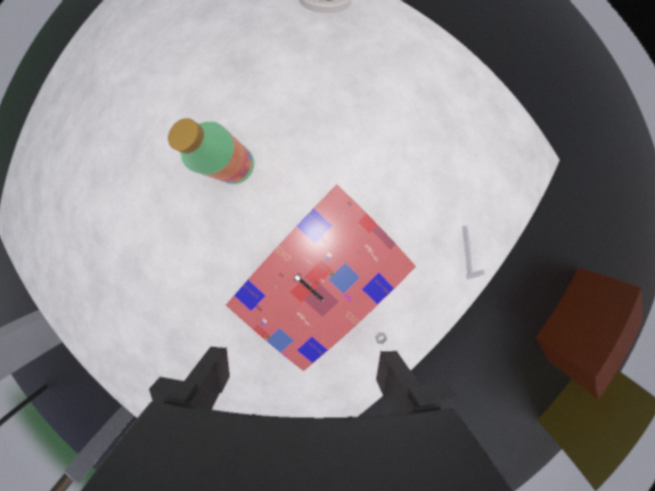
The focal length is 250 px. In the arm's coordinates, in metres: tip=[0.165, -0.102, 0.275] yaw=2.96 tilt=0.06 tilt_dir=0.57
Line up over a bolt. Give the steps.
Bolt: pixel (308, 286)
Spot straight below the gripper: (311, 285)
Offset right in the image ~ -0.003 m
Offset up in the image ~ 0.001 m
Image right, in the arm's axes = (cos(yaw), sin(yaw)) = (cos(2.96), sin(2.96)) = (-0.984, 0.181)
Image up, in the arm's axes = (-sin(yaw), cos(yaw)) = (-0.181, -0.984)
Move = offset right * image right + offset up * image up = -0.003 * (-0.984, 0.181) + 0.001 * (-0.181, -0.984) = (0.003, -0.002) m
Target = tip + move = (0.165, -0.102) + (0.003, -0.002) = (0.168, -0.104) m
Length of the move = sqrt(0.003**2 + (-0.002)**2) = 0.004 m
Lined up before the move (within 0.02 m)? 0.004 < 0.02, so yes
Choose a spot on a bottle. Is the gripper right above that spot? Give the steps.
Bottle: pixel (211, 150)
Spot straight below the gripper: (311, 285)
Offset right in the image ~ -0.092 m
Offset up in the image ~ 0.146 m
Image right, in the arm's axes = (cos(yaw), sin(yaw)) = (cos(2.96), sin(2.96)) = (-0.984, 0.181)
Image up, in the arm's axes = (-sin(yaw), cos(yaw)) = (-0.181, -0.984)
Move = offset right * image right + offset up * image up = -0.092 * (-0.984, 0.181) + 0.146 * (-0.181, -0.984) = (0.064, -0.160) m
Target = tip + move = (0.165, -0.102) + (0.064, -0.160) = (0.229, -0.262) m
Length of the move = sqrt(0.064**2 + (-0.160)**2) = 0.172 m
Lined up (within 0.02 m)? 0.172 >= 0.02, so no
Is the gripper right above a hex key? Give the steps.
Hex key: pixel (468, 256)
Spot straight below the gripper: (311, 285)
Offset right in the image ~ 0.229 m
Offset up in the image ~ 0.042 m
Image right, in the arm's axes = (cos(yaw), sin(yaw)) = (cos(2.96), sin(2.96)) = (-0.984, 0.181)
Image up, in the arm's axes = (-sin(yaw), cos(yaw)) = (-0.181, -0.984)
Move = offset right * image right + offset up * image up = 0.229 * (-0.984, 0.181) + 0.042 * (-0.181, -0.984) = (-0.233, 0.000) m
Target = tip + move = (0.165, -0.102) + (-0.233, 0.000) = (-0.068, -0.102) m
Length of the move = sqrt((-0.233)**2 + 0.000**2) = 0.233 m
Lined up (within 0.02 m)? 0.233 >= 0.02, so no
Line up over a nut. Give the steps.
Nut: pixel (382, 341)
Spot straight below the gripper: (311, 285)
Offset right in the image ~ 0.107 m
Offset up in the image ~ -0.090 m
Image right, in the arm's axes = (cos(yaw), sin(yaw)) = (cos(2.96), sin(2.96)) = (-0.984, 0.181)
Image up, in the arm's axes = (-sin(yaw), cos(yaw)) = (-0.181, -0.984)
Move = offset right * image right + offset up * image up = 0.107 * (-0.984, 0.181) + (-0.090) * (-0.181, -0.984) = (-0.089, 0.108) m
Target = tip + move = (0.165, -0.102) + (-0.089, 0.108) = (0.076, 0.006) m
Length of the move = sqrt((-0.089)**2 + 0.108**2) = 0.140 m
Lined up before the move (within 0.02 m)? 0.140 >= 0.02, so no
